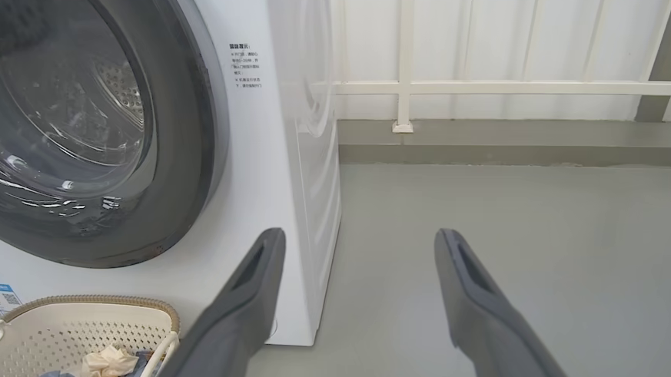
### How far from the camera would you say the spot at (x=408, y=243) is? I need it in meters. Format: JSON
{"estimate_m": 0.877}

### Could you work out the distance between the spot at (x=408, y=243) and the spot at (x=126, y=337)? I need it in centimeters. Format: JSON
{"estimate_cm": 57.0}

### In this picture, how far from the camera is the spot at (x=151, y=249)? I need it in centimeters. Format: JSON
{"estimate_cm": 48.7}

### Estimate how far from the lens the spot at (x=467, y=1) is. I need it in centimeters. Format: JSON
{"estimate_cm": 110.1}

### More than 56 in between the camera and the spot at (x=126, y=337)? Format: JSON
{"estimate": false}

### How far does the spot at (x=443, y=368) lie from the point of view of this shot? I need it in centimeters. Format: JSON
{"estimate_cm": 59.4}

